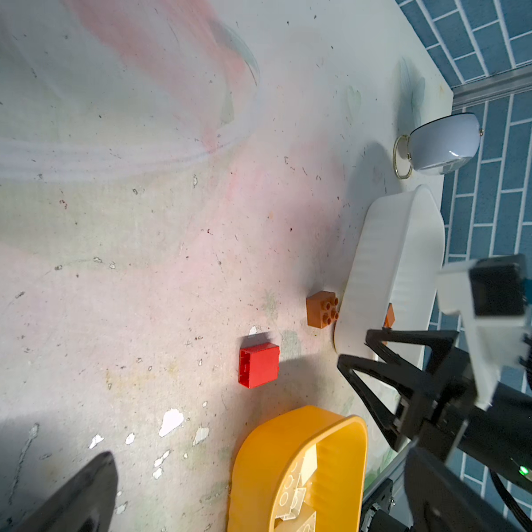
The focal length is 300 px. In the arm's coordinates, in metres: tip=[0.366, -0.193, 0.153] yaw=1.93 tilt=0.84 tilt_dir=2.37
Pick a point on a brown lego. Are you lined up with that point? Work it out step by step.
Brown lego: at (322, 303)
Spot straight below the gripper: (99, 351)
Offset right in the image: about 0.220 m
Offset up in the image: about 0.002 m
Image right, in the arm's axes = (cos(yaw), sin(yaw)) = (cos(1.93), sin(1.93)) = (-0.352, 0.936)
Image up, in the arm's axes = (-sin(yaw), cos(yaw)) = (-0.936, -0.352)
Move = offset right * image right + offset up * image up = 0.220 * (-0.352, 0.936) + 0.002 * (-0.936, -0.352) = (-0.079, 0.205) m
Target = tip + move = (0.366, -0.193) + (-0.079, 0.205) = (0.287, 0.012) m
Distance to move = sqrt((-0.079)^2 + 0.205^2) = 0.220 m
Lined up (within 0.02 m)? 0.220 >= 0.02, so no
